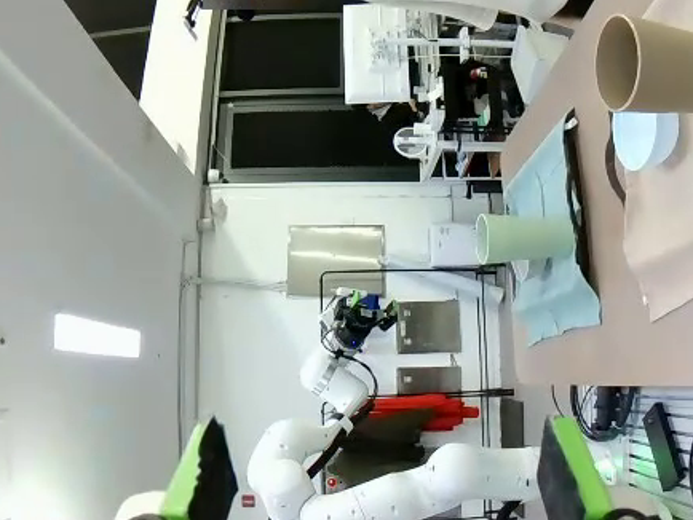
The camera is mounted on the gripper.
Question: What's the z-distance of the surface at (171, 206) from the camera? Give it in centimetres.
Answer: 365.0cm

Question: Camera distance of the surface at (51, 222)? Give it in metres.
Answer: 2.301m

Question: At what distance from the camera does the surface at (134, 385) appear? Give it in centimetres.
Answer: 316.0cm

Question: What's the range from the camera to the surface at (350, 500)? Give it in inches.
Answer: 39.8in

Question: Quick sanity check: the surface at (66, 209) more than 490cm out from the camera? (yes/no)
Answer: no

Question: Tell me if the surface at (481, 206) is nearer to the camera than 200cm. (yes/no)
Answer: no

